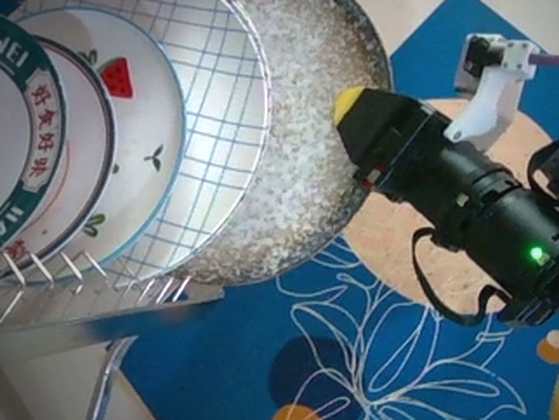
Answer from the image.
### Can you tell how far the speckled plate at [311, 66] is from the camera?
493 millimetres.

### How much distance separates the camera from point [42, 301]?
422 millimetres or so.

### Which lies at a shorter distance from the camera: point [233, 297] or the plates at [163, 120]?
Should be the plates at [163, 120].

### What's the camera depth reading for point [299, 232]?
Depth: 506 millimetres.

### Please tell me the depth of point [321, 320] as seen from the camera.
Somewhere near 796 millimetres.

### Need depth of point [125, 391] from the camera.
Its depth is about 863 millimetres.

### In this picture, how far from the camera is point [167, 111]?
Approximately 458 millimetres.

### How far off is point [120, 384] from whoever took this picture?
Maybe 866 millimetres.

